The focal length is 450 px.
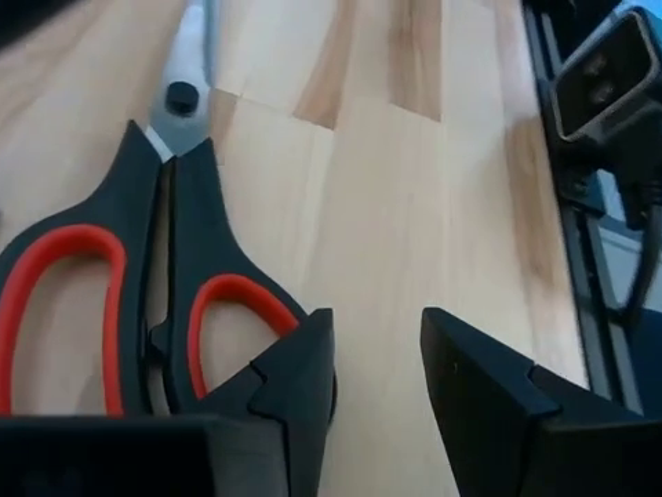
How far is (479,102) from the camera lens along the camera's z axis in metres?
0.167

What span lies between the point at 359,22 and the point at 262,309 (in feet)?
0.391

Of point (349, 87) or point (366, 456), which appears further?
point (349, 87)

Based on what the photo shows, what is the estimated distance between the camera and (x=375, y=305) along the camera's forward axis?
116 millimetres

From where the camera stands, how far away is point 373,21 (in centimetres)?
17.1

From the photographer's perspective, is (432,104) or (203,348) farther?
(432,104)

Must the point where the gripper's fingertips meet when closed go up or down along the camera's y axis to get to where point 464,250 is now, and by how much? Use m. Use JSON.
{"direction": "up", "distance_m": 0.020}

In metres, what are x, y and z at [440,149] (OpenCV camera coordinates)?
(0.037, -0.033, 0.149)

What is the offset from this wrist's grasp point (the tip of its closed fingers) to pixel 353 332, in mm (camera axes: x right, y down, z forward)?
(-6, 0, 2)

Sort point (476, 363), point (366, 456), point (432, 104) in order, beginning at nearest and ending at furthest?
point (476, 363)
point (366, 456)
point (432, 104)

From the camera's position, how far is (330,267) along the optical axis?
11.7 centimetres

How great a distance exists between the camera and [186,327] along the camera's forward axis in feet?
0.313

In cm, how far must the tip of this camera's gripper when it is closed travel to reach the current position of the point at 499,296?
4.2

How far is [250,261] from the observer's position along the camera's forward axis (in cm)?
10.9

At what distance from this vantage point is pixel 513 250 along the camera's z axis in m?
0.138

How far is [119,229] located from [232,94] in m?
0.056

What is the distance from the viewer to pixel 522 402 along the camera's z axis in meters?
0.061

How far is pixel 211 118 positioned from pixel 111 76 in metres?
0.029

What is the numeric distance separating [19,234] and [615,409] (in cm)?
11.2

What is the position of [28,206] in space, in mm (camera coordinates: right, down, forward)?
(-69, -10, 102)

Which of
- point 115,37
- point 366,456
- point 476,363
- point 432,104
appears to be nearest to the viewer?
point 476,363

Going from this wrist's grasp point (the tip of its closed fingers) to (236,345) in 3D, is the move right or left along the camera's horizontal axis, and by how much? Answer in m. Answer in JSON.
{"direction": "left", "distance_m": 0.034}

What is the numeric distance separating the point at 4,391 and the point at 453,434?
0.268 feet

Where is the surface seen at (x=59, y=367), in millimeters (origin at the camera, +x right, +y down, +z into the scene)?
(-54, 24, 90)

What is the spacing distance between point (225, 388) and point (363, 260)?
62 millimetres

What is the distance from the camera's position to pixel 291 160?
0.129 m
